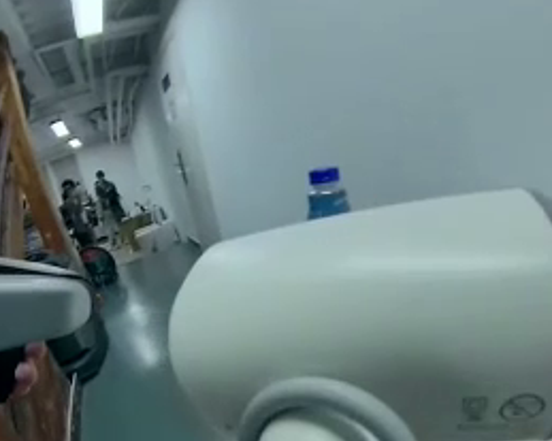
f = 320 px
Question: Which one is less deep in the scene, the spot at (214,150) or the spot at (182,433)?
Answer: the spot at (182,433)

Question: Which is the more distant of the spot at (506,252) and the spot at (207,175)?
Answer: the spot at (207,175)

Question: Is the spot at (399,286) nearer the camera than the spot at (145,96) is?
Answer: yes

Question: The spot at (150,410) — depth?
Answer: 1.39 m

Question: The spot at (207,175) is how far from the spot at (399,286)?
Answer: 2.77 m

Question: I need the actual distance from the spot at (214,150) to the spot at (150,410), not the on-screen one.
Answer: 1.78 m

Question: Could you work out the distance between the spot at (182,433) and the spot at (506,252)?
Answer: 1.55 m

